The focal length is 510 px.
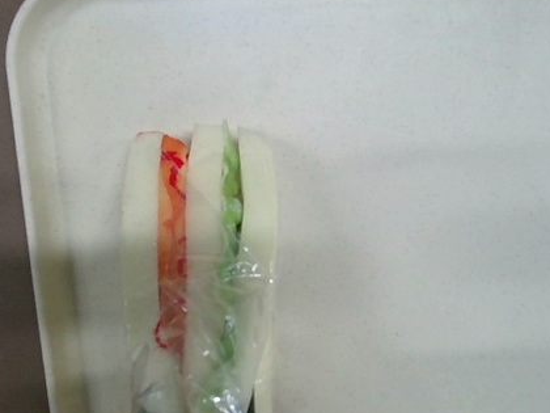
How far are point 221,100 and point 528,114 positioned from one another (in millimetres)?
122

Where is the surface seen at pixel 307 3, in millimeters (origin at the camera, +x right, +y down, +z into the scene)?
(12, -77, 196)

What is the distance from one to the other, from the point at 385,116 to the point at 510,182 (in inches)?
2.29

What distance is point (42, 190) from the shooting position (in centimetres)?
19.4

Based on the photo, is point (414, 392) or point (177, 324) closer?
point (177, 324)

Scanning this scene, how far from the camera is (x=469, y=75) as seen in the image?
0.665ft

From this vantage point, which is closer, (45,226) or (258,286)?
(258,286)

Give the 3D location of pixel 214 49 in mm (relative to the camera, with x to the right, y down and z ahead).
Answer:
(-23, -60, 195)

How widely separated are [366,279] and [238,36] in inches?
4.25

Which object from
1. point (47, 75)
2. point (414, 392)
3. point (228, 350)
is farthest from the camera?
point (414, 392)

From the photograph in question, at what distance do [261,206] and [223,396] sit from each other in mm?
61

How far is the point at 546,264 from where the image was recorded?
21.2 cm

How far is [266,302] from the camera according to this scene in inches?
5.78

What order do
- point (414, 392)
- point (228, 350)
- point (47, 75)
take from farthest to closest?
point (414, 392), point (47, 75), point (228, 350)

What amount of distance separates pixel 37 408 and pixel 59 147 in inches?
4.27

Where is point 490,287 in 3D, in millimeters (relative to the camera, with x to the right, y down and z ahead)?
(89, 34, 211)

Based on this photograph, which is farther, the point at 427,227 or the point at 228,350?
the point at 427,227

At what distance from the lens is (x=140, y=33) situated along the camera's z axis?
19.3 centimetres

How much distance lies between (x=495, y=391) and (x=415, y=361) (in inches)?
1.51

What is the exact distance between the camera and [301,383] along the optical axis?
8.22 inches

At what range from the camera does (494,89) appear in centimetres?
20.4

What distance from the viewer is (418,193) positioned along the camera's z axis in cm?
20.5

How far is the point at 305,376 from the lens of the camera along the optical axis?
209mm
